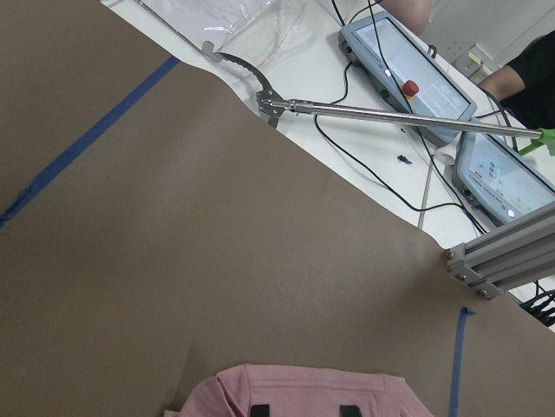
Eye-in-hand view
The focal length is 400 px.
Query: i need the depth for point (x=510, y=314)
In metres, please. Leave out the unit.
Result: 0.48
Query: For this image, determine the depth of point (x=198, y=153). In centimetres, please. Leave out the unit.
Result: 37
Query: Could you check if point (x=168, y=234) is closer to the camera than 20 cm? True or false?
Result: false
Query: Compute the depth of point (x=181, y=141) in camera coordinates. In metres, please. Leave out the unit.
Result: 0.36
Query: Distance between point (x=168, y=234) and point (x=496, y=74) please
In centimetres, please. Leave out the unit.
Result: 115
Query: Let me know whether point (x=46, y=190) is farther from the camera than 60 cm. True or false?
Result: false
